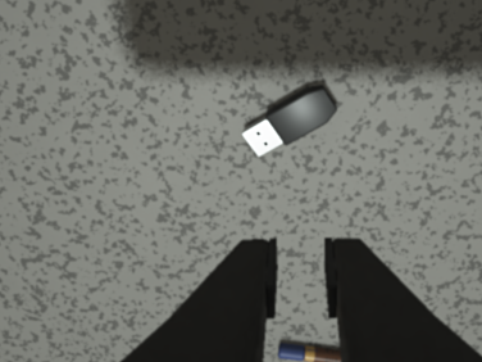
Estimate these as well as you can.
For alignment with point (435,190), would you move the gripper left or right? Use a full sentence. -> Measured against the claw, point (435,190) lies right.
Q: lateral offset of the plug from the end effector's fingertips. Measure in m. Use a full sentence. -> In the left-right direction, the plug is displaced from the claw by 0.003 meters left.
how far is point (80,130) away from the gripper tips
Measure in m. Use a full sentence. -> Point (80,130) is located 0.126 meters from the end effector's fingertips.
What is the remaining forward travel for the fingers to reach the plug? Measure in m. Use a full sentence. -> Along where the gripper points, the separation between its tips and the plug is 0.079 meters.
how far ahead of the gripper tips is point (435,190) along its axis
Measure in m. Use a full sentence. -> In the pointing direction, the distance still to close between the jaws and point (435,190) is 0.086 meters.
